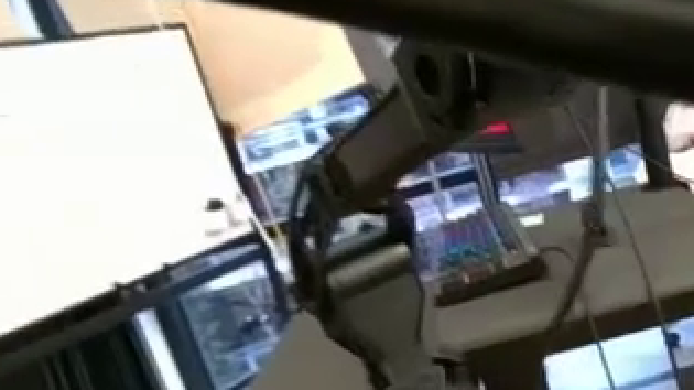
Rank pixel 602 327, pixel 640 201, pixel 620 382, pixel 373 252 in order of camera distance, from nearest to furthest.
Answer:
pixel 373 252 < pixel 602 327 < pixel 640 201 < pixel 620 382

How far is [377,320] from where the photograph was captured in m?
0.511

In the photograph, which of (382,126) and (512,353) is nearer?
(382,126)

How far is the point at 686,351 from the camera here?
101.63 inches

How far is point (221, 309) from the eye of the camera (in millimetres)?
3325

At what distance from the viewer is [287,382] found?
3.486ft

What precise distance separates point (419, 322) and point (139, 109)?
2.515 m

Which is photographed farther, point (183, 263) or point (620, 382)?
point (183, 263)

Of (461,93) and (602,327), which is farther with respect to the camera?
(602,327)

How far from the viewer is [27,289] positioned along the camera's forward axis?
100.22 inches

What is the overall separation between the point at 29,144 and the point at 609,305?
89.76 inches

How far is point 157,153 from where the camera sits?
290.1cm

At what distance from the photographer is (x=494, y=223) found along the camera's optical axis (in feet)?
3.867

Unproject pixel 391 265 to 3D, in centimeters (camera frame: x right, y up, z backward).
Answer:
(3.3, -5.1, -51.7)

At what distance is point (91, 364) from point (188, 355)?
519mm

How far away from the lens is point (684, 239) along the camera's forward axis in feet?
2.961

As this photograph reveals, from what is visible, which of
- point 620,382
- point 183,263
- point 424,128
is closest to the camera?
point 424,128

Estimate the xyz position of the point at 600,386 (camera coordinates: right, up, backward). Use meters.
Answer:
(0.970, -0.736, -2.573)

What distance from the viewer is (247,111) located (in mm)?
3200

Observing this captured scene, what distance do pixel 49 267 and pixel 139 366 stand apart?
616mm

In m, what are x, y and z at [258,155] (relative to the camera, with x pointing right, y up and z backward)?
(-0.353, 0.161, -3.201)

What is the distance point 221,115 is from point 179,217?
0.506 meters

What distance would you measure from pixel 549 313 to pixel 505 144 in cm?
21.8
